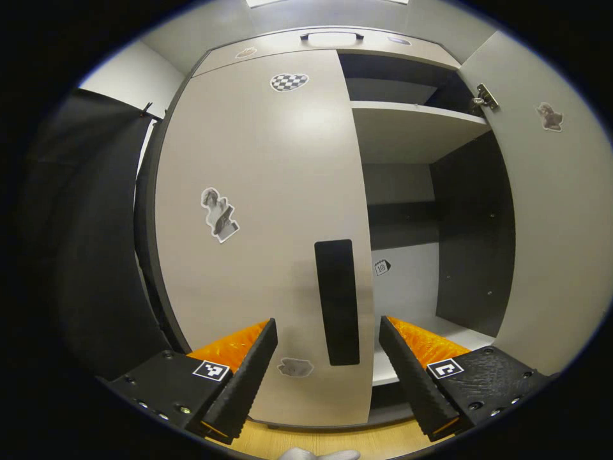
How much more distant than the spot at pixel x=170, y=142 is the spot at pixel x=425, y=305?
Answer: about 233 mm
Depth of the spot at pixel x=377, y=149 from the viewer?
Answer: about 372 mm
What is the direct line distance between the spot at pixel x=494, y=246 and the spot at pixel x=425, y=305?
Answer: about 286 mm
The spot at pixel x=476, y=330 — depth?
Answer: about 257 mm
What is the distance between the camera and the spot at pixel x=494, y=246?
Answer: about 237 mm
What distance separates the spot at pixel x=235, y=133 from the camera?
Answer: about 202 mm
